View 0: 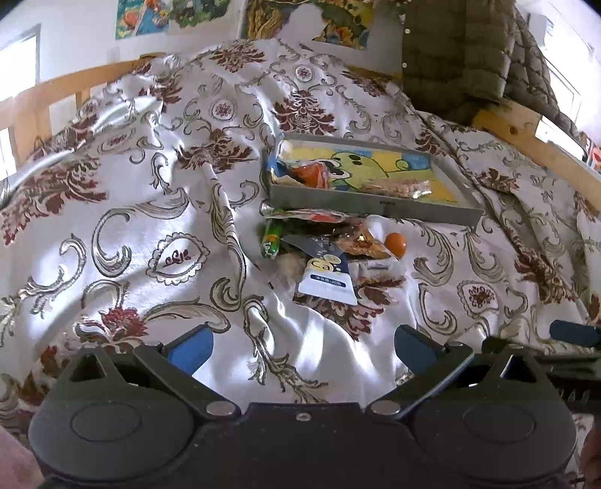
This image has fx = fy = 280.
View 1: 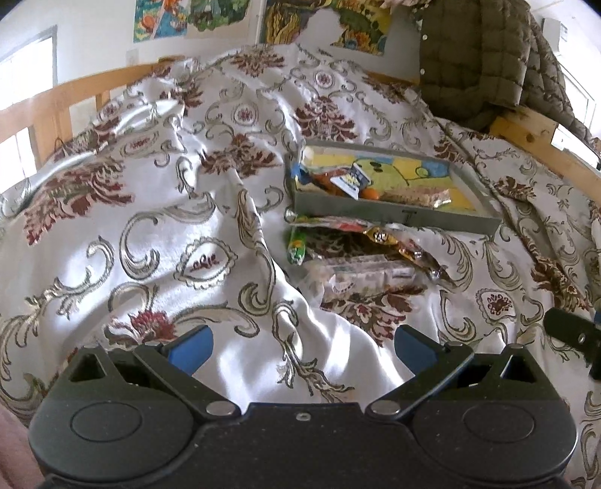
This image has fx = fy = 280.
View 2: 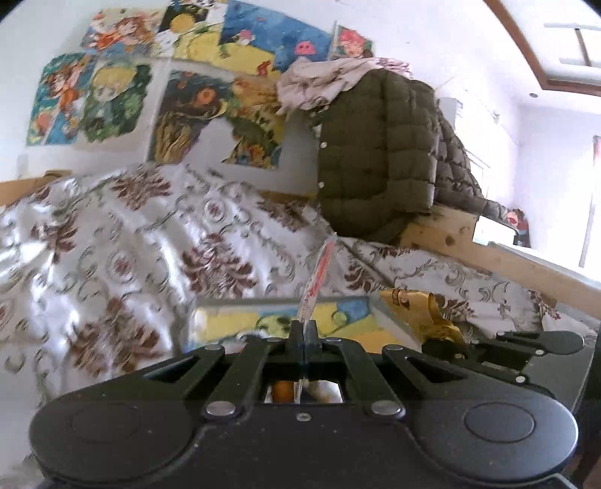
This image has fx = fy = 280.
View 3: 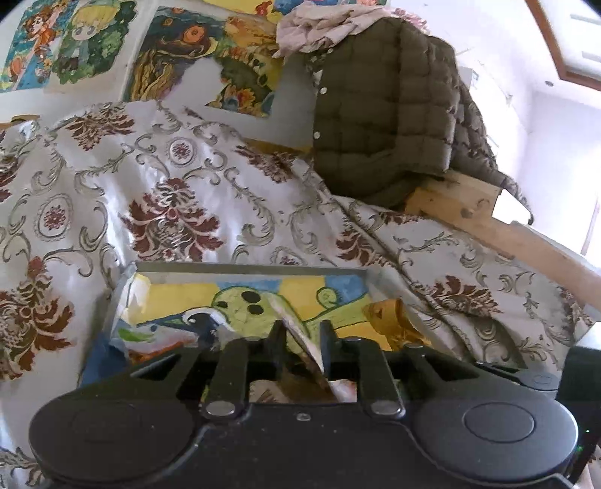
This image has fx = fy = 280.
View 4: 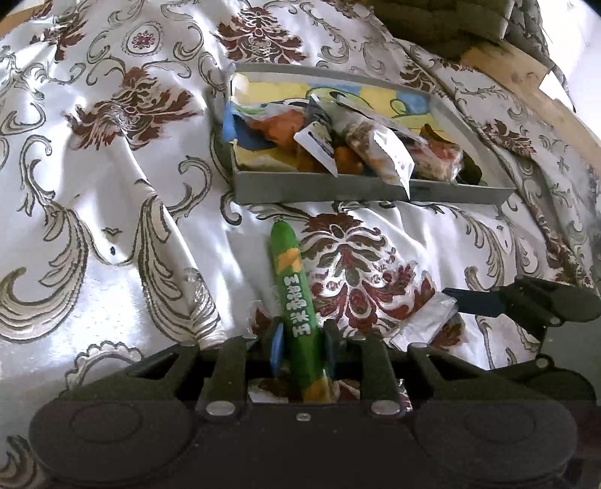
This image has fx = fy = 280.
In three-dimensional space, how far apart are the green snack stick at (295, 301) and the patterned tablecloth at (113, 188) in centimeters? roughly 12.8 centimetres
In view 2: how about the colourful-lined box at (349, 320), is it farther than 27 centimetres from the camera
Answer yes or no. yes
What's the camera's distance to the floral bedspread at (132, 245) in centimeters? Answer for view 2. 44.1 centimetres from the camera.
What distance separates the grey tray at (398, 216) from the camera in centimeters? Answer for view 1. 38.4 centimetres from the camera.
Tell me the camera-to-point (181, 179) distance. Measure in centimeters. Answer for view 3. It's roughly 43.1 centimetres from the lens.
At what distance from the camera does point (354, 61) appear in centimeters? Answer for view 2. Estimated at 81.0 centimetres.
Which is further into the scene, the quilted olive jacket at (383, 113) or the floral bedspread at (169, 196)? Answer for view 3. Probably the quilted olive jacket.
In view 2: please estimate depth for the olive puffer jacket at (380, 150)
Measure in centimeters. That's 78.8 centimetres.
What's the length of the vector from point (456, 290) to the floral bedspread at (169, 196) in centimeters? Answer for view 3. 48.9 centimetres
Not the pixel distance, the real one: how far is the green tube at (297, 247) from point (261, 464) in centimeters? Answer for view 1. roughly 25.5 centimetres
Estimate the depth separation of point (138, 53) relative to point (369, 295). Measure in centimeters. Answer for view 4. About 6.3 centimetres further away.
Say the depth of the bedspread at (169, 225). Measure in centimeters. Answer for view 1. 24.8 centimetres, roughly.
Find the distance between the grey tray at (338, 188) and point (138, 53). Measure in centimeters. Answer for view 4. About 32.9 centimetres, straight-line.
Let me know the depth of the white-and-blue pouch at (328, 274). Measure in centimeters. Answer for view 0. Roughly 22.2 centimetres from the viewpoint.
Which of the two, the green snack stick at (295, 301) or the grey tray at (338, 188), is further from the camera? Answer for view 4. The grey tray is the more distant one.
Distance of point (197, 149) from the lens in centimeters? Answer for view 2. Its depth is about 93.7 centimetres.
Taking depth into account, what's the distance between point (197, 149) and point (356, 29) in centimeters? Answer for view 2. Approximately 100.5 centimetres.
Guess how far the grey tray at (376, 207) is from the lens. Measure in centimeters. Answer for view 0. It's roughly 38.3 centimetres from the lens.
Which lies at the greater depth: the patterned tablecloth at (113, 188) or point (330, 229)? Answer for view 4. Point (330, 229) is further away.
